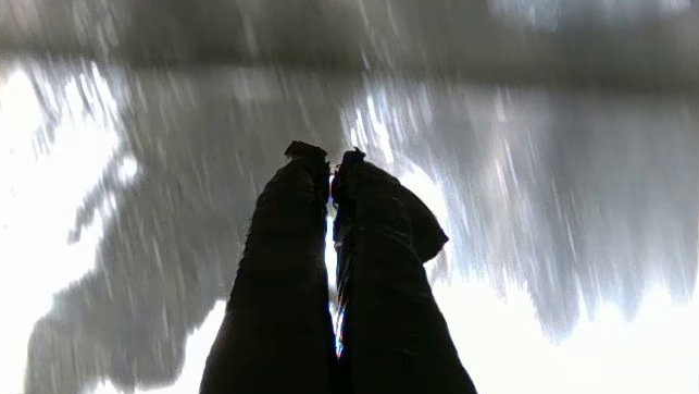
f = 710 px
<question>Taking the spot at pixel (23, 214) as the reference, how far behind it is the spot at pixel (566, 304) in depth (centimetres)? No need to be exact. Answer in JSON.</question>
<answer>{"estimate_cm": 7}</answer>
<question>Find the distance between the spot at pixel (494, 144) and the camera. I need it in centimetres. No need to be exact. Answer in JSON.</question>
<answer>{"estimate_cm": 47}</answer>
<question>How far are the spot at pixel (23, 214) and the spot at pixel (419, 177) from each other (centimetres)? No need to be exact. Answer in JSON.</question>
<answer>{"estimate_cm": 25}</answer>
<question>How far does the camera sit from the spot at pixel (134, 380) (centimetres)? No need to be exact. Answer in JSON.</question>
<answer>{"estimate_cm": 44}</answer>
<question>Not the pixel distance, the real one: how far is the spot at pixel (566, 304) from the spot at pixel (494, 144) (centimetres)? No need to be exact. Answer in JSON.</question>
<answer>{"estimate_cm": 12}</answer>
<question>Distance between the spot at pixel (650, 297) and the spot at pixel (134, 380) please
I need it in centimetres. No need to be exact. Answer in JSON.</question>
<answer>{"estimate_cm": 34}</answer>
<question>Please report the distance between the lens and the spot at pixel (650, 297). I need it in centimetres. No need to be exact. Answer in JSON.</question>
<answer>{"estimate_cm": 49}</answer>
